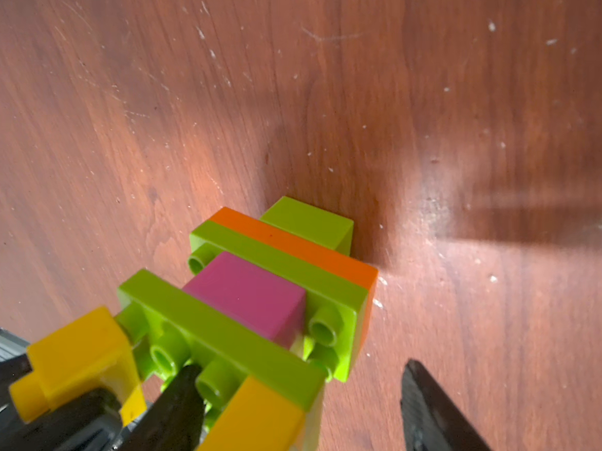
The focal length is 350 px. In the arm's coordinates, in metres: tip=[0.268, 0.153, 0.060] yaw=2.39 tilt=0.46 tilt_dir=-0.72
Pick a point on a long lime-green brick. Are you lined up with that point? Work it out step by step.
Long lime-green brick: pixel (217, 337)
Spot straight below the gripper: (326, 346)
Offset right in the picture ≈ -0.019 m
Offset up in the picture ≈ 0.019 m
Picture right, in the arm's axes = (cos(yaw), sin(yaw)) = (cos(2.39), sin(2.39)) = (-0.731, 0.683)
Picture up, in the arm's axes = (-sin(yaw), cos(yaw)) = (-0.683, -0.731)
Move = offset right × picture right + offset up × picture up = -0.019 × (-0.731, 0.683) + 0.019 × (-0.683, -0.731) = (0.001, -0.027) m
Goal = tip + move = (0.268, 0.153) + (0.001, -0.027) = (0.269, 0.126) m
Distance to move = √(0.001² + (-0.027)²) = 0.027 m
Lined up (within 0.02 m)? 0.027 ≥ 0.02, so no
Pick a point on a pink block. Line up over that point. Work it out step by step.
Pink block: pixel (238, 288)
Spot straight below the gripper: (326, 346)
Offset right in the picture ≈ -0.026 m
Offset up in the picture ≈ 0.019 m
Picture right, in the arm's axes = (cos(yaw), sin(yaw)) = (cos(2.39), sin(2.39)) = (-0.731, 0.683)
Picture up, in the arm's axes = (-sin(yaw), cos(yaw)) = (-0.683, -0.731)
Move = offset right × picture right + offset up × picture up = -0.026 × (-0.731, 0.683) + 0.019 × (-0.683, -0.731) = (0.006, -0.032) m
Goal = tip + move = (0.268, 0.153) + (0.006, -0.032) = (0.274, 0.121) m
Distance to move = √(0.006² + (-0.032)²) = 0.033 m
Lined up before the move (within 0.02 m)? 0.033 ≥ 0.02, so no
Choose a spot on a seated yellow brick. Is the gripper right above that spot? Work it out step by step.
Seated yellow brick: pixel (80, 358)
Spot straight below the gripper: (326, 346)
Offset right in the picture ≈ -0.050 m
Offset up in the picture ≈ 0.014 m (as if seen from straight overhead; perspective puts the point's pixel below the landing spot)
Picture right, in the arm's axes = (cos(yaw), sin(yaw)) = (cos(2.39), sin(2.39)) = (-0.731, 0.683)
Picture up, in the arm's axes = (-sin(yaw), cos(yaw)) = (-0.683, -0.731)
Move = offset right × picture right + offset up × picture up = -0.050 × (-0.731, 0.683) + 0.014 × (-0.683, -0.731) = (0.027, -0.044) m
Goal = tip + move = (0.268, 0.153) + (0.027, -0.044) = (0.295, 0.109) m
Distance to move = √(0.027² + (-0.044)²) = 0.052 m
Lined up (within 0.02 m)? 0.052 ≥ 0.02, so no
